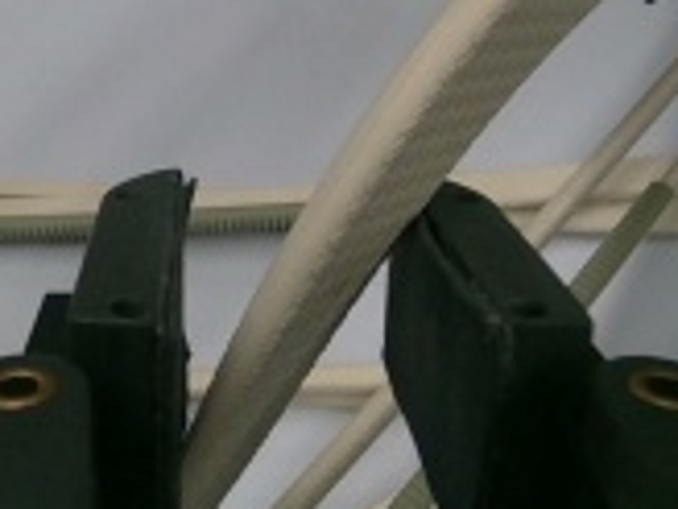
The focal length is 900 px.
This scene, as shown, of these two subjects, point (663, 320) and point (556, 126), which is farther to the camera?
point (556, 126)

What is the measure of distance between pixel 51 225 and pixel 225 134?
6.1 centimetres

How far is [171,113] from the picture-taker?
0.27 m

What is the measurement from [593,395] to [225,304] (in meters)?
0.17

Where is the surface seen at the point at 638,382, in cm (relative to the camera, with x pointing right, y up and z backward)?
(2.3, -1.0, -7.7)

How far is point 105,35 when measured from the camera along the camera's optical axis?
29.0 cm

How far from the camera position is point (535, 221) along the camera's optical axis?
0.26 meters

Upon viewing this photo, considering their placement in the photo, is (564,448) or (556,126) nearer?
(564,448)

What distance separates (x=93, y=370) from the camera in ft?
0.25

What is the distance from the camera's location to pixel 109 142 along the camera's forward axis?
0.873ft

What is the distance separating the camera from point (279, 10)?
0.989 ft

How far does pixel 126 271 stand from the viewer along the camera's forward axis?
0.08 metres

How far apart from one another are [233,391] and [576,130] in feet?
0.71

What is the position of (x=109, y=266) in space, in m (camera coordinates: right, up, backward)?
(-0.022, -0.001, -0.084)

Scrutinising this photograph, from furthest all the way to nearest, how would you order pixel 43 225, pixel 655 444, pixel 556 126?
pixel 556 126
pixel 43 225
pixel 655 444

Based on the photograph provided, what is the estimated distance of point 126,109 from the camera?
10.75 inches

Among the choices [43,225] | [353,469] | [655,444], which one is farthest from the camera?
[43,225]

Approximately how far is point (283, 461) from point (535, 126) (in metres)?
0.13

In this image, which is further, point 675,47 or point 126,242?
point 675,47

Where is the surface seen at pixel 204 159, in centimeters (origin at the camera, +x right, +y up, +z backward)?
(-4.1, 2.9, -26.6)

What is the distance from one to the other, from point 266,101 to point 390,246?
0.19 metres

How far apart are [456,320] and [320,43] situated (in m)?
0.23

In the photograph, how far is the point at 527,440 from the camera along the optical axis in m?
0.08
